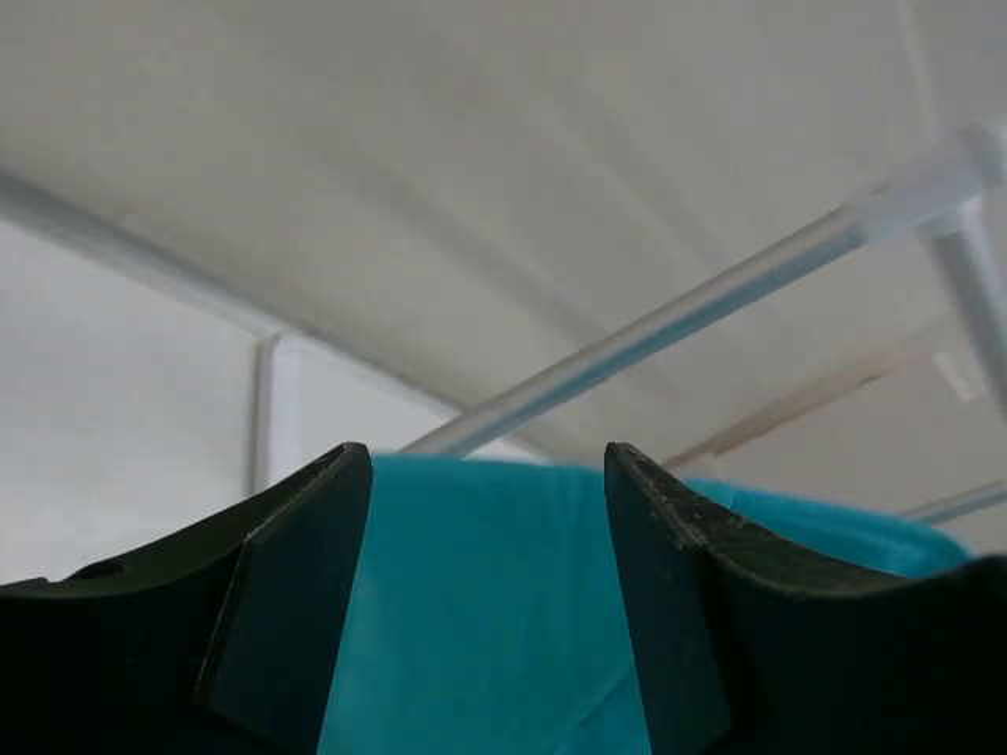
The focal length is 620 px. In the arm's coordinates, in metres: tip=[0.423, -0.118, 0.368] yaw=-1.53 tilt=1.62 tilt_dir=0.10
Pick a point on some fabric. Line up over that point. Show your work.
Fabric: pixel (488, 636)
Where the gripper would land: (1, 730)
Error right in the image ≈ 0.074 m
Error up in the image ≈ -0.004 m
Image right, in the arm's axes = (cos(yaw), sin(yaw)) = (cos(-1.53), sin(-1.53)) = (0.041, -0.999)
Image up, in the arm's axes = (-sin(yaw), cos(yaw)) = (0.999, 0.041)
Move = error right × image right + error up × image up = 0.074 × (0.041, -0.999) + (-0.004) × (0.999, 0.041) = (-0.001, -0.074) m
Goal = tip + move = (0.423, -0.118) + (-0.001, -0.074) = (0.422, -0.192) m
Length of the move = √((-0.001)² + (-0.074)²) = 0.074 m
Lined up to begin with (within 0.02 m)? 0.074 ≥ 0.02, so no
